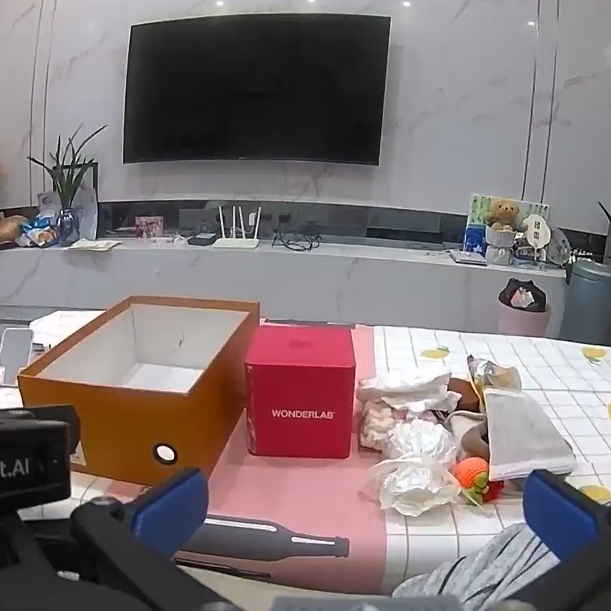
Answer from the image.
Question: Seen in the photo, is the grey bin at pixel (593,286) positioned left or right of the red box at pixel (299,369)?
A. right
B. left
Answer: A.

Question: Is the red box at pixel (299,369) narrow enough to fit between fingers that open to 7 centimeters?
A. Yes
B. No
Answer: B.

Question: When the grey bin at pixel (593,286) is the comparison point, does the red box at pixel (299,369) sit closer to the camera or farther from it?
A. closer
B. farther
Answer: A.

